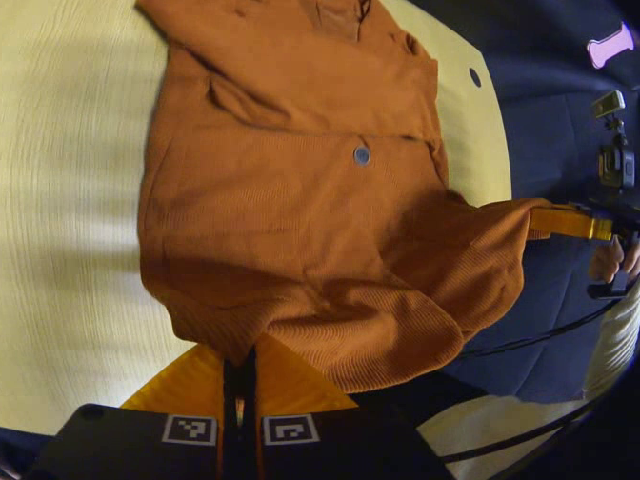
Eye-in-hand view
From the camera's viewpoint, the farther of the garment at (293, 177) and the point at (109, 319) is the garment at (293, 177).
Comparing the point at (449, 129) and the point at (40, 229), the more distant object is the point at (449, 129).
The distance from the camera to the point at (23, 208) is 16 centimeters.
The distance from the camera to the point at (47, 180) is 17 centimeters.
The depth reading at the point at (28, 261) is 16 centimeters.
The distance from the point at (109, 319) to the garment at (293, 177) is 23 centimeters.
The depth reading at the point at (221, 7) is 22 centimeters.
